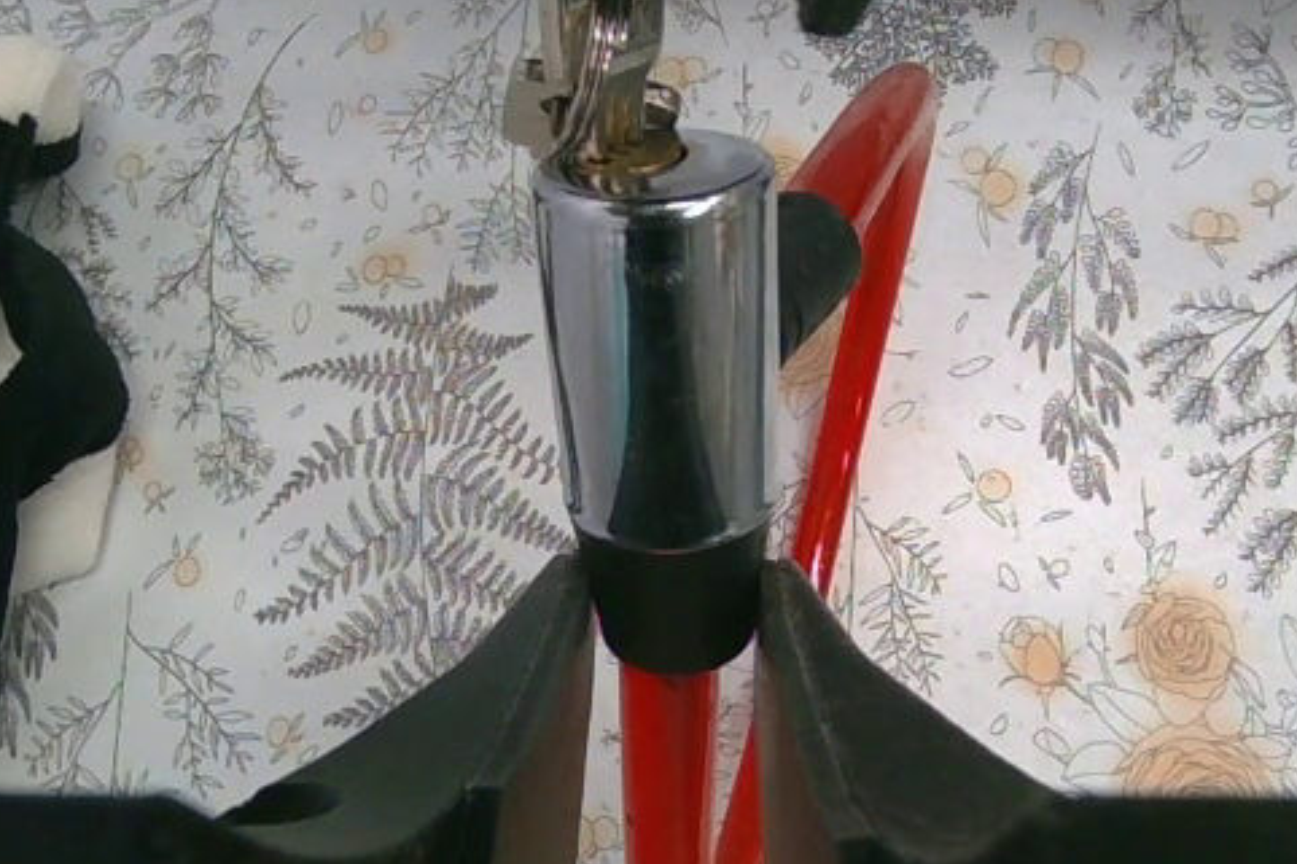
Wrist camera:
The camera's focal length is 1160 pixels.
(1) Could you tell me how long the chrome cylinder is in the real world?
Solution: 0.041 m
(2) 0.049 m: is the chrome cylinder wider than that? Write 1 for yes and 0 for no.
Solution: 0
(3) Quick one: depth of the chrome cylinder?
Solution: 0.108 m
